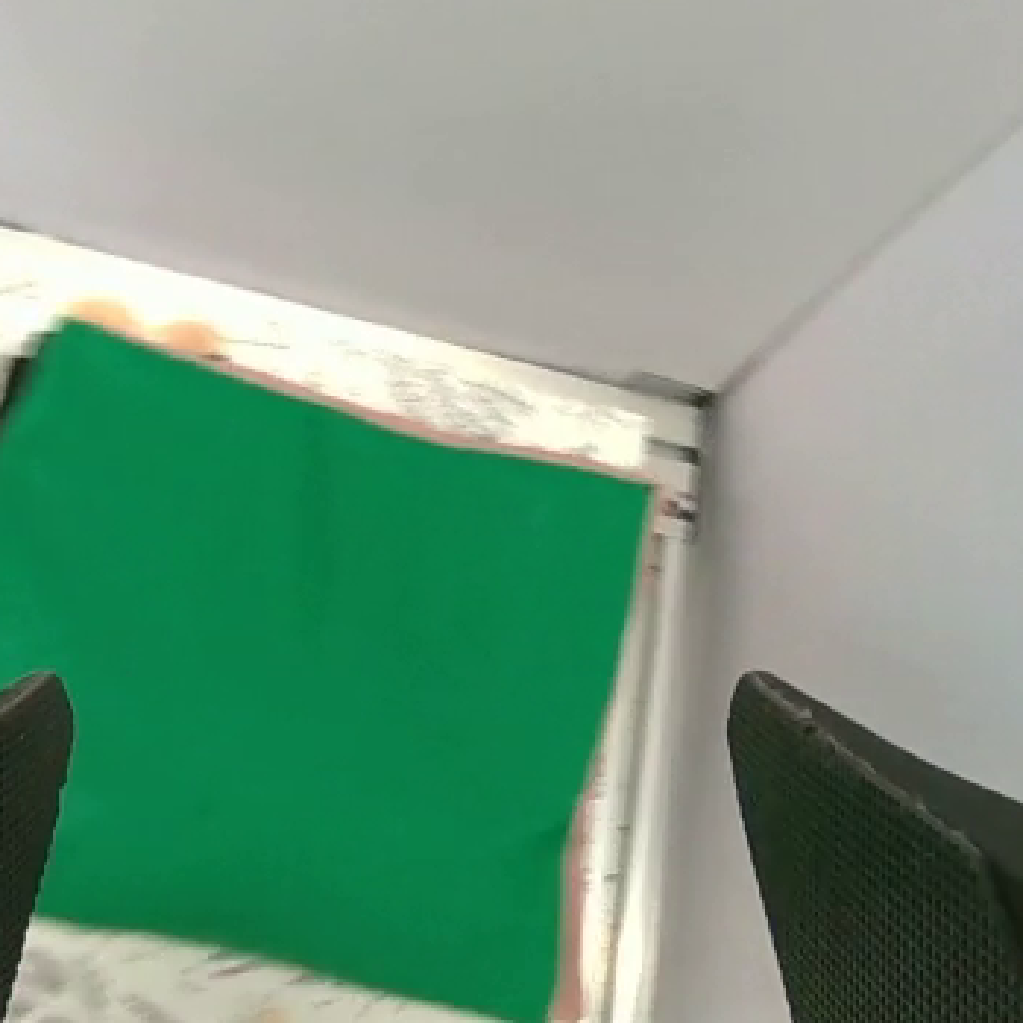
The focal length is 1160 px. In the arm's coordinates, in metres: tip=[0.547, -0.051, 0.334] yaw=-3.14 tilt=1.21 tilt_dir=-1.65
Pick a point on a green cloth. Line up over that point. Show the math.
Green cloth: pixel (332, 631)
Where the gripper would land: (247, 844)
Offset right in the picture ≈ 0.028 m
Offset up in the picture ≈ 0.076 m
Picture right, in the arm's axes = (cos(yaw), sin(yaw)) = (cos(-3.14), sin(-3.14)) = (-1.000, -0.002)
Picture up, in the arm's axes = (-sin(yaw), cos(yaw)) = (0.002, -1.000)
Move = offset right * picture right + offset up * picture up = 0.028 * (-1.000, -0.002) + 0.076 * (0.002, -1.000) = (-0.028, -0.076) m
Goal = tip + move = (0.547, -0.051) + (-0.028, -0.076) = (0.519, -0.127) m
Length of the move = sqrt((-0.028)^2 + (-0.076)^2) = 0.081 m
Already lined up (within 0.02 m)? 0.081 >= 0.02, so no
